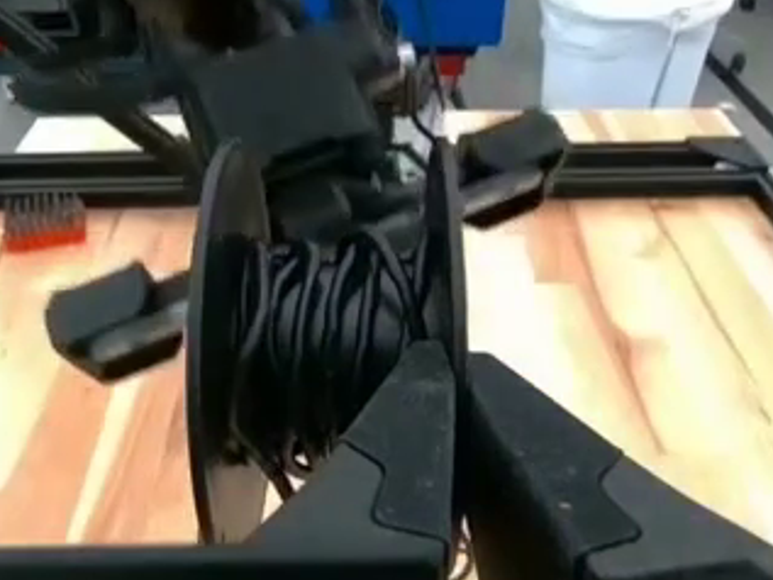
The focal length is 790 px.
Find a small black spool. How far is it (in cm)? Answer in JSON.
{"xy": [310, 313], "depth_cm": 12.2}
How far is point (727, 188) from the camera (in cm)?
72.9
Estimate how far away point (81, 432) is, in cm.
50.4
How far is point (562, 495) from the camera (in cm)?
6.6
